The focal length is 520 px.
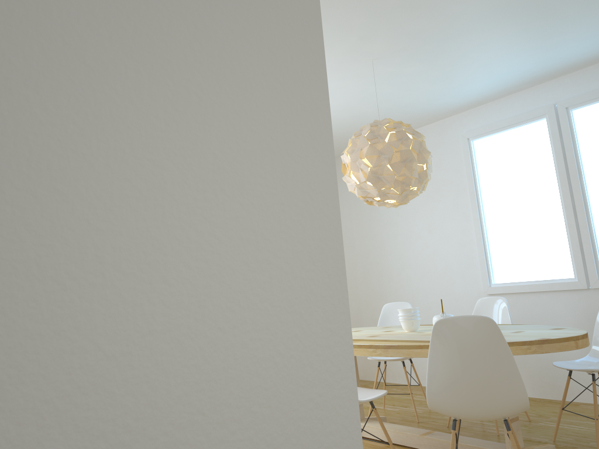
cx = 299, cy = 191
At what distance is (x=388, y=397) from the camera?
16.4 feet

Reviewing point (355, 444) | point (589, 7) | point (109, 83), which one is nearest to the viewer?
point (109, 83)

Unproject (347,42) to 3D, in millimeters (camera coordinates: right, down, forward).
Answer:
(330, -1022, 3540)

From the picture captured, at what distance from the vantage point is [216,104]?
1.21ft

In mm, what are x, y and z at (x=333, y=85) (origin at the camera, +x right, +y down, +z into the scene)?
(277, -875, 4265)

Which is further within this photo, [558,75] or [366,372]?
[366,372]

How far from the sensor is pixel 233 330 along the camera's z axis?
0.34 meters

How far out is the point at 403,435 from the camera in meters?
3.41

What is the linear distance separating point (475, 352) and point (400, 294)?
11.5 feet

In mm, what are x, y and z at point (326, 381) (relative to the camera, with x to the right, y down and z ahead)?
(20, 141, 384)

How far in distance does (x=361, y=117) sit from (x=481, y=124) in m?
1.17

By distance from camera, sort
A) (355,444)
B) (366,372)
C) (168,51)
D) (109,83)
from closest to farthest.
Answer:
(109,83) → (168,51) → (355,444) → (366,372)

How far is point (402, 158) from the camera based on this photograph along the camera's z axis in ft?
11.1

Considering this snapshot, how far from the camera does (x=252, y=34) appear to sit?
406 millimetres

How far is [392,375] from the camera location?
5.70 m

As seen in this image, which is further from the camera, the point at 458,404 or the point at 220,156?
the point at 458,404

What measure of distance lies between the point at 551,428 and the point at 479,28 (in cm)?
278

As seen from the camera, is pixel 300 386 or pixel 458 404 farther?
pixel 458 404

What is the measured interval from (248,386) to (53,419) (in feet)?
0.40

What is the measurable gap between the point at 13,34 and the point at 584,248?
4.66 metres

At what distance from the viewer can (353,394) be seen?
40cm

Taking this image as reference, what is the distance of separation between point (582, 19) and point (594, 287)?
2.07 m

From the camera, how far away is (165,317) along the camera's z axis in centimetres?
31
